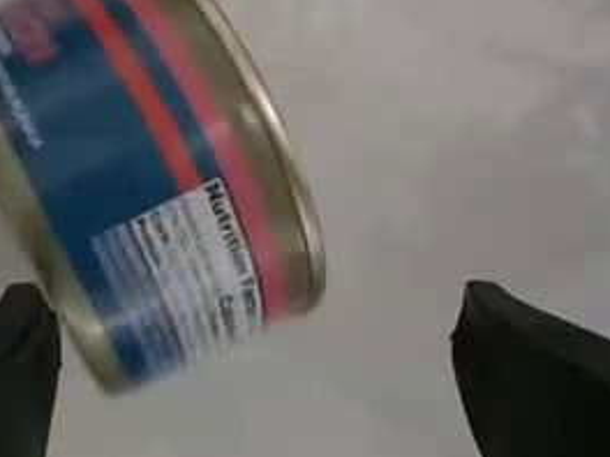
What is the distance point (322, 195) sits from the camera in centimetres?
23.2

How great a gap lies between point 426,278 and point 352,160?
0.171 feet

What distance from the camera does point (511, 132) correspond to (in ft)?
0.87

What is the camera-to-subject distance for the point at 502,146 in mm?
264

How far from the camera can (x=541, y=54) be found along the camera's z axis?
0.26m

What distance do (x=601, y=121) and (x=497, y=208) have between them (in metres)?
0.05

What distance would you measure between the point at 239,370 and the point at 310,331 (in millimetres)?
26

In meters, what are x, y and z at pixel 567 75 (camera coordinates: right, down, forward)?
(0.088, -0.053, 0.272)

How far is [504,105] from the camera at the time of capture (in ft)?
0.85

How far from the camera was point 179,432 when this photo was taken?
22.5 centimetres

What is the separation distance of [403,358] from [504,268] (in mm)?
49

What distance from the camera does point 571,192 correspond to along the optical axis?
0.29 metres

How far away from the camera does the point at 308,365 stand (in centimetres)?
24.4

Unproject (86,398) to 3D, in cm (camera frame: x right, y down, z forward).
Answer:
(-6.2, 4.8, 20.7)

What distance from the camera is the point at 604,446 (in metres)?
0.08

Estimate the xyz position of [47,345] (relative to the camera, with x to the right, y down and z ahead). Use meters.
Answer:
(-0.033, 0.015, 0.093)

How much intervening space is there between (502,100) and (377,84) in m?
0.05
